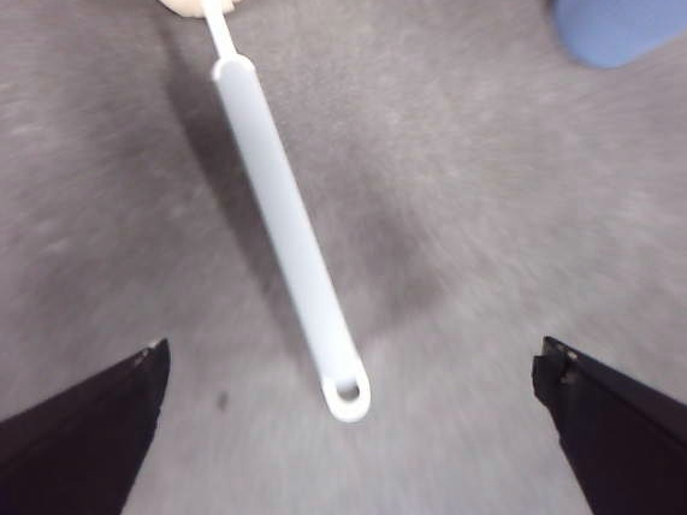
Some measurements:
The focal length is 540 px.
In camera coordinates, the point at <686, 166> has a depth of 0.303 meters.
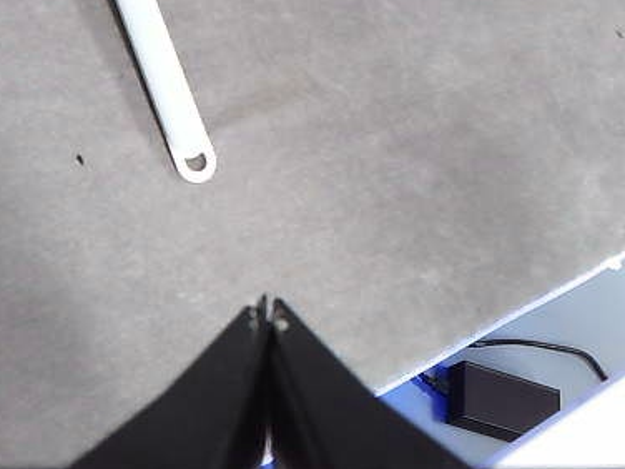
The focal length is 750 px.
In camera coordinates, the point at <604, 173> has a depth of 0.470 meters.
